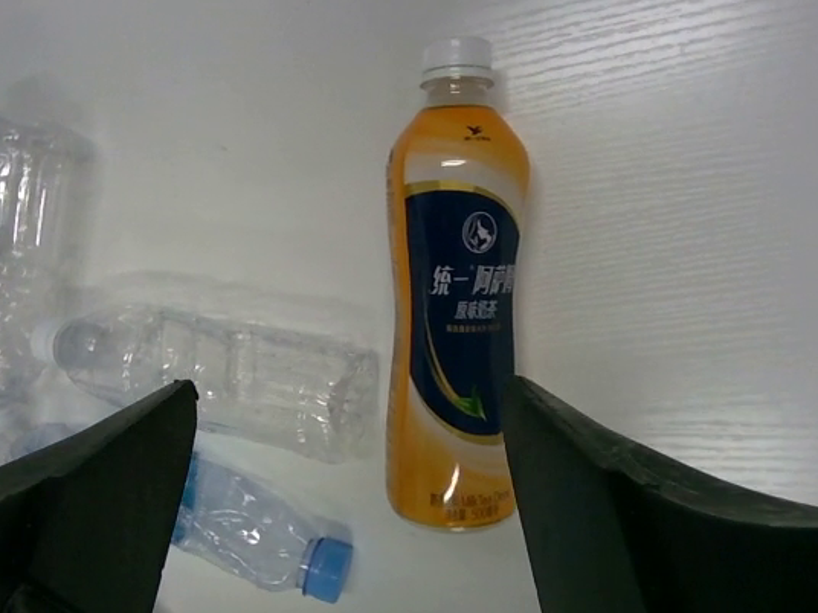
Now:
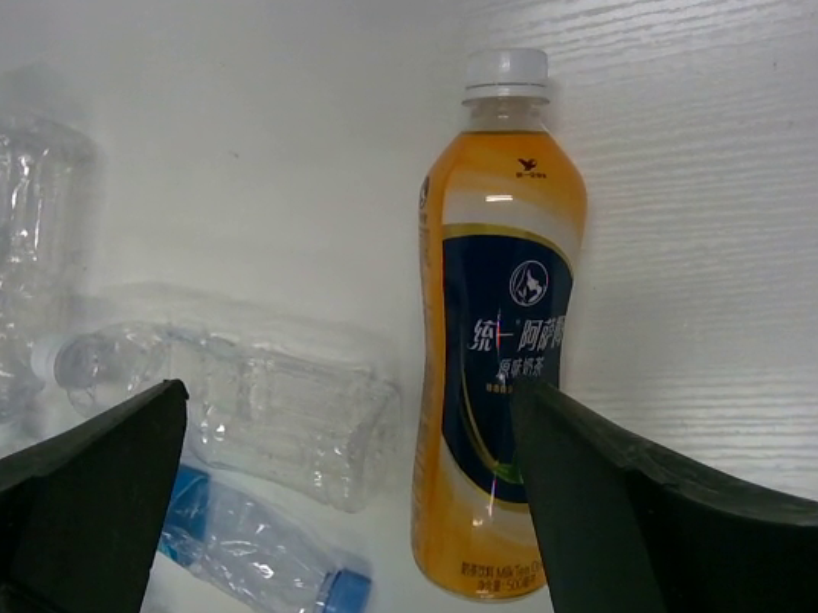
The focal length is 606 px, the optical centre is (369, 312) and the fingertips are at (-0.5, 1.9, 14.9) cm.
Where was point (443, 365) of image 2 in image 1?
[409, 312]
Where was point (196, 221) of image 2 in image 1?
[187, 210]
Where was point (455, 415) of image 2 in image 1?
[421, 357]
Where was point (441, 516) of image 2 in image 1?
[411, 452]
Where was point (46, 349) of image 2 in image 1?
[45, 332]
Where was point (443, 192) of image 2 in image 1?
[404, 157]
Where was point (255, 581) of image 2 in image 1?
[242, 547]
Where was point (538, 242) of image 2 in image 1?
[486, 196]
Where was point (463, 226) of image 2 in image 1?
[422, 184]
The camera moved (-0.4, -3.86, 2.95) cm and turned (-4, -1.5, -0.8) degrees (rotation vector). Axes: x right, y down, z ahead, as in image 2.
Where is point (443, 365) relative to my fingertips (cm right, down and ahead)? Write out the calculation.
Same point in image 1: (409, 312)
Lens distortion: small
Without the rotation = (409, 312) rotated by (4, 1.5, 0.8) degrees = (425, 270)
Disparity in y = 270 − 365 = -95 px
Pixels from centre = 270 − 312 = -42 px
Depth = (focal length × move down − pixels from centre × move ahead) / disparity = (606 × (-3.86) − (-42) × 2.95) / (-95) = (-2339.16 − (-123.9)) / (-95) = -2215.26 / (-95) = 23.3 cm
Right of the camera = (x − centre x) × depth / focal length = (443 − 369) × 23.3 / 606 = 2.8 cm
Down from the camera = (y − centre y) × depth / focal length = (365 − 312) × 23.3 / 606 = 2.0 cm
Offset = (right, down, depth) − fingertips = (2.8, 2.0, 23.3) − (-0.5, 1.9, 14.9) = (3.3, 0.1, 8.4) cm
Between the fingers? no
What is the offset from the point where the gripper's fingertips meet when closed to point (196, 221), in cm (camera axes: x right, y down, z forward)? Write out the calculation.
Same point in image 1: (187, 210)
Lens distortion: small
Without the rotation = (187, 210) rotated by (4, 1.5, 0.8) degrees = (203, 164)
Disparity in y = 164 − 221 = -57 px
Pixels from centre = 164 − 312 = -148 px
Depth = (focal length × move down − pixels from centre × move ahead) / disparity = (606 × (-3.86) − (-148) × 2.95) / (-57) = (-2339.16 − (-436.6)) / (-57) = -1902.56 / (-57) = 33.4 cm
Right of the camera = (x − centre x) × depth / focal length = (196 − 369) × 33.4 / 606 = -9.5 cm
Down from the camera = (y − centre y) × depth / focal length = (221 − 312) × 33.4 / 606 = -5.0 cm
Offset = (right, down, depth) − fingertips = (-9.5, -5.0, 33.4) − (-0.5, 1.9, 14.9) = (-9.0, -6.9, 18.5) cm
Between the fingers? no
